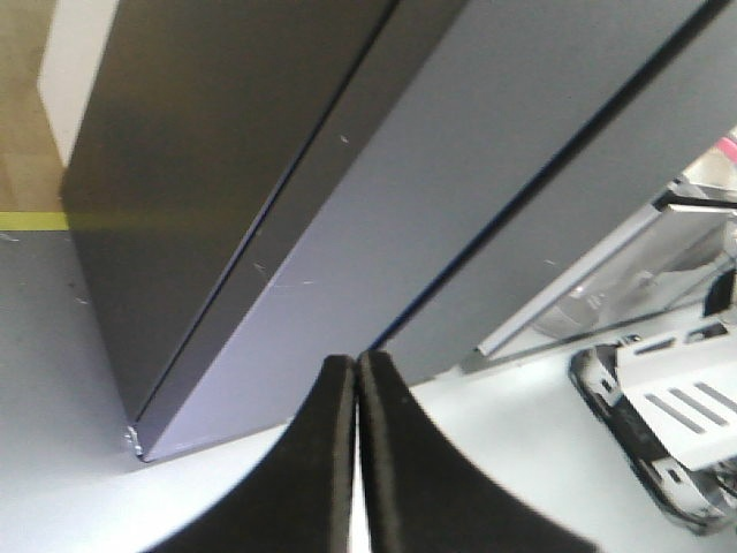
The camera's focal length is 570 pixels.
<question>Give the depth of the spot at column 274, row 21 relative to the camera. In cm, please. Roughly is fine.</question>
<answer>~71 cm</answer>
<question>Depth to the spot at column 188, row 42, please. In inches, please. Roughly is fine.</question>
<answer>~34 in</answer>
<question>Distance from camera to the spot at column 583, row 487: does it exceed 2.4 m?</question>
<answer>no</answer>
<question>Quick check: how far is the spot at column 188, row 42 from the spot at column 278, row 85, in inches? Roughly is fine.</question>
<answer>~10 in</answer>
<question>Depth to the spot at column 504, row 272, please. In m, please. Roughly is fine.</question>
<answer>~1.12 m</answer>
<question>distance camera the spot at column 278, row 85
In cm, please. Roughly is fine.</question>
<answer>~71 cm</answer>
